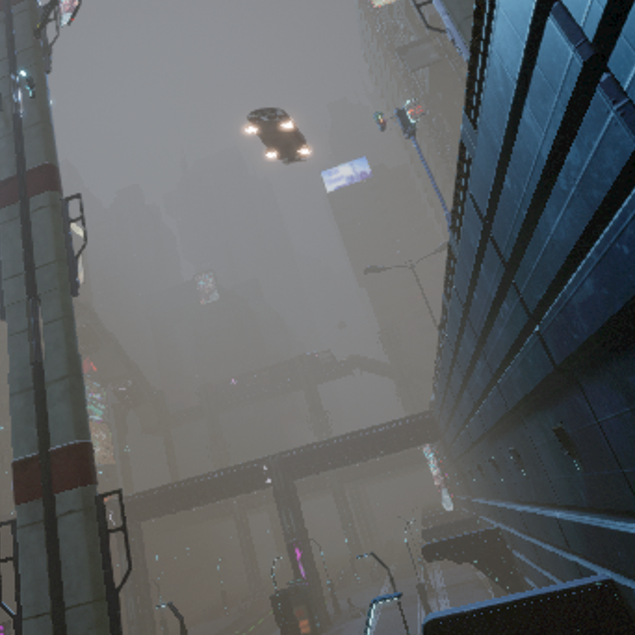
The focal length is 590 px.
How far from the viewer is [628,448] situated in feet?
31.8

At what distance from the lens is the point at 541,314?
10780mm

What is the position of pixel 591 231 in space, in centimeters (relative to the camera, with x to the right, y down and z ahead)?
(307, -107, 732)

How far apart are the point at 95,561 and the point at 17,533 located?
2257mm

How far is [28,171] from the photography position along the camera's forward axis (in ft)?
58.7

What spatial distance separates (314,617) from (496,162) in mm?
38092

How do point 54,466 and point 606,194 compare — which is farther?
point 54,466

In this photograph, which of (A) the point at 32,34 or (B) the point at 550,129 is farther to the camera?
(A) the point at 32,34

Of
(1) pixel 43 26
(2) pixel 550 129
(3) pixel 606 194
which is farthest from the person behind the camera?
(1) pixel 43 26

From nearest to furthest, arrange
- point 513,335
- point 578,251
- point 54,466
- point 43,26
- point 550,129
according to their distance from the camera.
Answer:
point 550,129, point 578,251, point 513,335, point 54,466, point 43,26

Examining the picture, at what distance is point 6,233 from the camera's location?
1746cm

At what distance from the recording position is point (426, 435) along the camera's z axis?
48222 mm

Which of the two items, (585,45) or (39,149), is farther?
(39,149)

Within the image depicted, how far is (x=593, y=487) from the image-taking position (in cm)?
1244

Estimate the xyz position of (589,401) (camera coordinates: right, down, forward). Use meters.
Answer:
(4.19, 1.21, 10.58)

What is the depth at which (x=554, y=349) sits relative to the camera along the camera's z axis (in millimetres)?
10506

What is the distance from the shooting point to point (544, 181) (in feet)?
26.4

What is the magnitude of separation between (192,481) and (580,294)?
148 ft

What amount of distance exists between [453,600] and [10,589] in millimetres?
37172

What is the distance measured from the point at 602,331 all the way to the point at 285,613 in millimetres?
33809

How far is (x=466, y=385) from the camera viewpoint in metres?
24.3

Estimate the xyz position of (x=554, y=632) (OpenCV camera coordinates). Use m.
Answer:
(4.11, 5.53, 12.65)

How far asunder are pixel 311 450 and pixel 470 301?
34.0 metres
